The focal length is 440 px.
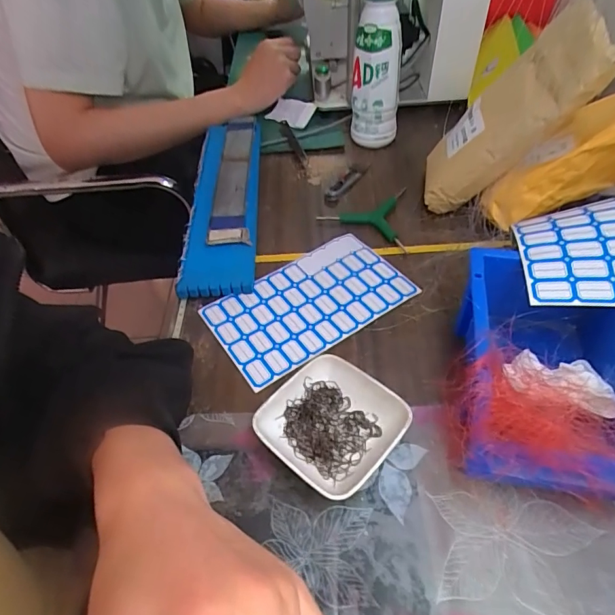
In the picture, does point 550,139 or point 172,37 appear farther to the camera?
point 172,37

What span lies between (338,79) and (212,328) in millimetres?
603

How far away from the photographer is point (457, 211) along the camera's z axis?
0.514 metres

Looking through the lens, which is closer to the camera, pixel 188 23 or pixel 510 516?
pixel 510 516

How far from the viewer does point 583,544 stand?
0.294 metres

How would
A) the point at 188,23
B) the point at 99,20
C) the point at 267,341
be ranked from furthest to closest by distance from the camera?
the point at 188,23 → the point at 99,20 → the point at 267,341

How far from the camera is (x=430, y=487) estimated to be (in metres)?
0.323

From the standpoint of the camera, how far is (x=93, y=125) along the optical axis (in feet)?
2.159

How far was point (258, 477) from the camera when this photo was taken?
33.3cm

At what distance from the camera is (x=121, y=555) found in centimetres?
17.7

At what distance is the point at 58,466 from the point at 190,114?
2.028 ft

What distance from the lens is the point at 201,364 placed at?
40.9cm

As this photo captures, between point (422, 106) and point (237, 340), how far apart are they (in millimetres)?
525

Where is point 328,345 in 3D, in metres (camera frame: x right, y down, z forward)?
(0.020, 0.036, 0.415)

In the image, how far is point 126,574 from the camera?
0.168m

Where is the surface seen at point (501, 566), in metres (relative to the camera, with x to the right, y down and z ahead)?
(0.128, 0.171, 0.289)

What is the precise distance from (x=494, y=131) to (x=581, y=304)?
232 mm

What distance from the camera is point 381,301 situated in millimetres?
442

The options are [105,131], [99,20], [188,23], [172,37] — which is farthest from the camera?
[188,23]

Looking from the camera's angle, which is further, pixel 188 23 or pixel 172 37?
pixel 188 23

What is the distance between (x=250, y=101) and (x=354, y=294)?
42.6 centimetres

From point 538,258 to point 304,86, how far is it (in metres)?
0.530

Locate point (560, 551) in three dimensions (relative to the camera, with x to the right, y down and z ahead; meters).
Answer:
(0.169, 0.163, 0.293)
